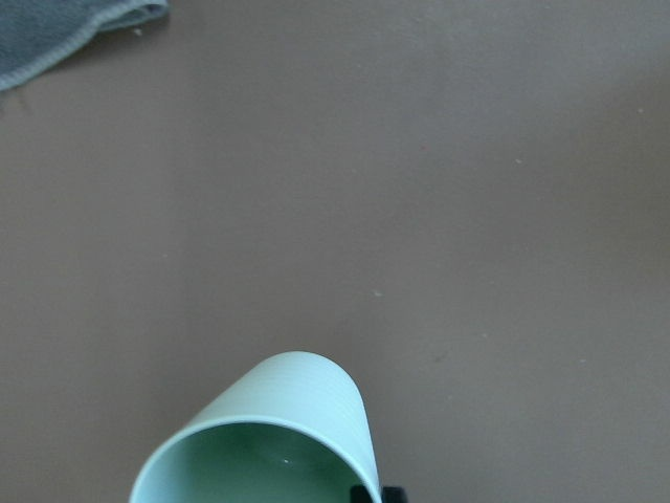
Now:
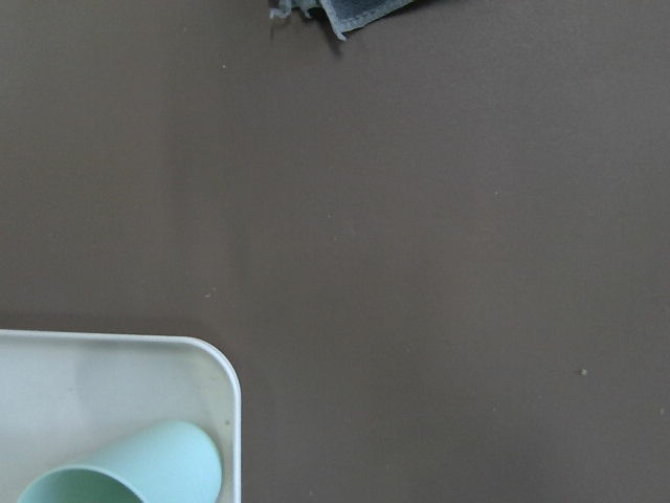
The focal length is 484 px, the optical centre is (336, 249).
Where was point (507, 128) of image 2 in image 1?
[173, 189]
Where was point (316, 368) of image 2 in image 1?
[4, 441]
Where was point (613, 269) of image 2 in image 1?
[282, 331]
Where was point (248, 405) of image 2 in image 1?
out of view
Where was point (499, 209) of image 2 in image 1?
[171, 272]
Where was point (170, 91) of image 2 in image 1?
out of view
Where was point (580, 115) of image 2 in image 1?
[242, 176]
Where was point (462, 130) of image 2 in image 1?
[129, 192]
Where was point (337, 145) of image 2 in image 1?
[8, 208]
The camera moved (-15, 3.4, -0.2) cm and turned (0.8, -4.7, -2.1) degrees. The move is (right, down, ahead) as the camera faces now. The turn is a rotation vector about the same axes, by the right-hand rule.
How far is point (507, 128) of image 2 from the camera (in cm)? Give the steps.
Match in image 1: (173, 189)
Lens distortion: small
Without the rotation = (173, 189) rotated by (-0.8, 4.7, 2.1) degrees = (218, 192)
Parallax in x = 218 - 507 = -289 px
Pixels from centre = 218 - 336 = -118 px
Depth = (focal length * move right - pixels from centre * move ahead) / parallax = (484 * (-15) - (-118) * (-0.2)) / (-289) = (-7260 - 23.6) / (-289) = -7283.6 / (-289) = 25.2 cm
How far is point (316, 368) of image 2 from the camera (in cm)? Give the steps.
Match in image 1: (4, 441)
Lens distortion: small
Without the rotation = (4, 441) rotated by (-0.8, 4.7, 2.1) degrees = (51, 428)
Parallax in x = 51 - 316 = -265 px
Pixels from centre = 51 - 336 = -285 px
Depth = (focal length * move right - pixels from centre * move ahead) / parallax = (484 * (-15) - (-285) * (-0.2)) / (-265) = (-7260 - 57) / (-265) = -7317 / (-265) = 27.6 cm
